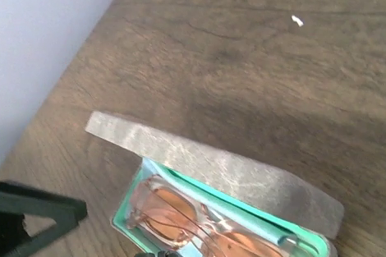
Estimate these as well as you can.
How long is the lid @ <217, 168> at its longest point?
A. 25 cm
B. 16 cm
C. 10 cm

B

